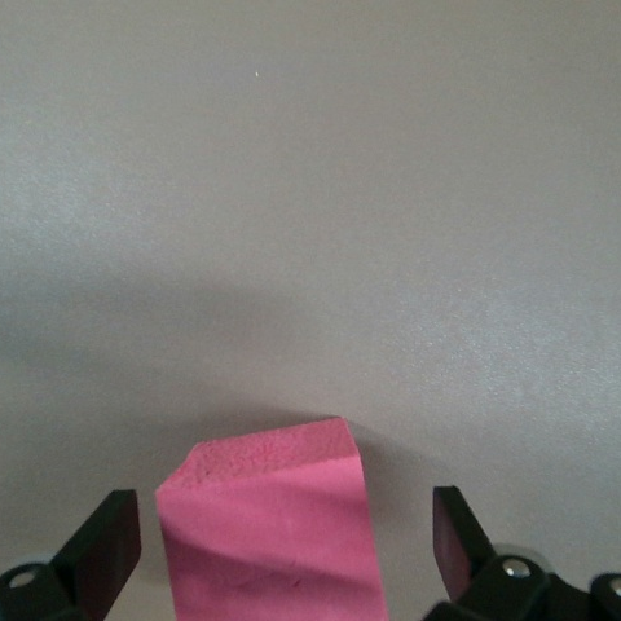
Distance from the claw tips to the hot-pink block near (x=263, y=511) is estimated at 2.6 centimetres.
